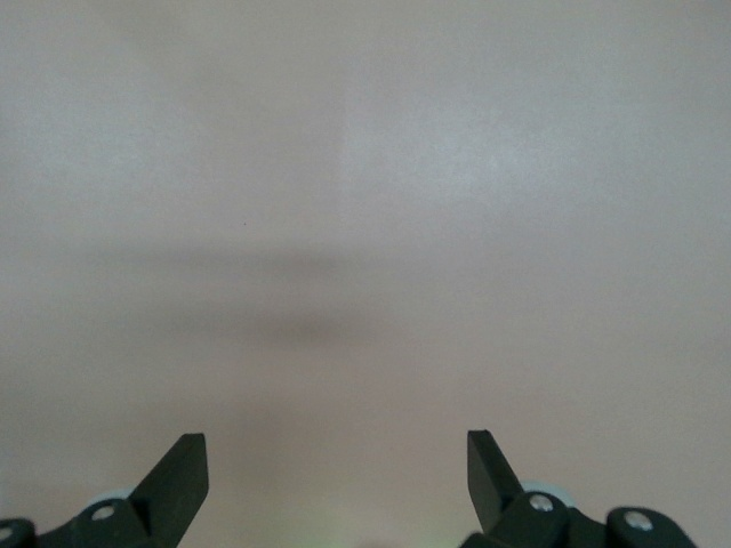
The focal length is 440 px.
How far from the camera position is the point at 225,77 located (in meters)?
0.58

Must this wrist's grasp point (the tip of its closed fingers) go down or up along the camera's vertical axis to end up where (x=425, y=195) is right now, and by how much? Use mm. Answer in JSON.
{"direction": "up", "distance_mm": 166}

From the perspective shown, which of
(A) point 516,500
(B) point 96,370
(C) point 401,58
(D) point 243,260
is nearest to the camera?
(A) point 516,500

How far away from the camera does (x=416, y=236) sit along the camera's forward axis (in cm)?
59.8

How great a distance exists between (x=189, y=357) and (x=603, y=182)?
0.62 metres

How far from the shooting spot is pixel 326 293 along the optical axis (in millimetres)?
618

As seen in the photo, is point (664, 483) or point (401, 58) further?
point (664, 483)

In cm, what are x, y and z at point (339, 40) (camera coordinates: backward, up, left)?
(-56.2, 30.1, 3.6)

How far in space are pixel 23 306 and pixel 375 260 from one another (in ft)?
1.72

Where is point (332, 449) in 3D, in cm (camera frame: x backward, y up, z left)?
(-65.7, -25.9, 5.3)

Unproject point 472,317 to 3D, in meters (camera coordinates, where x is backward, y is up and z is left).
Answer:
(-0.612, -0.058, -0.144)

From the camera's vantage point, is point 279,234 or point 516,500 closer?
point 516,500

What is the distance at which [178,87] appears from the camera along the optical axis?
0.58 m

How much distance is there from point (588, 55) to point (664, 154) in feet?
0.53

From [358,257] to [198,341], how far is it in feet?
0.87

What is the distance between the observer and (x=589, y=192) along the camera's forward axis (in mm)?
576

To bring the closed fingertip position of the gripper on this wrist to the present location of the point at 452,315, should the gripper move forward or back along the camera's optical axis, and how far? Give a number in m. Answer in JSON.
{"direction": "forward", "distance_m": 0.450}

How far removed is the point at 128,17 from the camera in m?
0.57

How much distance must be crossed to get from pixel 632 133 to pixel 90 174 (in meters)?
0.73

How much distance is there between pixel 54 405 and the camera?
2.202ft

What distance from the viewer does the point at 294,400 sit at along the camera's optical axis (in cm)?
64.8

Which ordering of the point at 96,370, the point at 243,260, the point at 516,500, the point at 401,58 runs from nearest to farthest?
the point at 516,500, the point at 401,58, the point at 243,260, the point at 96,370

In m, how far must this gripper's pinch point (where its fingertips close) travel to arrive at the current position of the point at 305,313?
0.47

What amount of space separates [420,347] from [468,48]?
39.8 cm

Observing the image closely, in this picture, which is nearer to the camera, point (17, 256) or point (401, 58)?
point (401, 58)

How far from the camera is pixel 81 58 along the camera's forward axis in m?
0.58

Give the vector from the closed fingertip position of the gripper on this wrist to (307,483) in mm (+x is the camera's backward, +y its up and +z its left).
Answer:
(-505, -256, 81)
